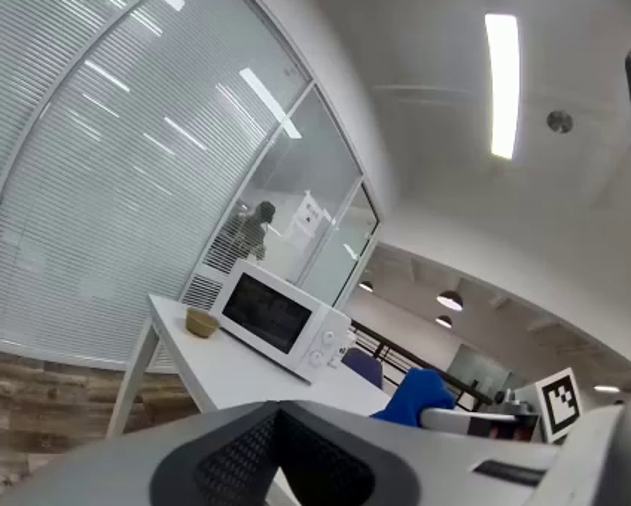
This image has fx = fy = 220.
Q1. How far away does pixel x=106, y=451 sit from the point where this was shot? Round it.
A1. The depth of pixel x=106, y=451 is 3 cm.

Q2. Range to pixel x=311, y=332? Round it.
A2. The range from the camera to pixel x=311, y=332 is 66 cm.

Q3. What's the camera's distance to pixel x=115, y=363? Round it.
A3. Judging by eye, pixel x=115, y=363 is 94 cm from the camera.

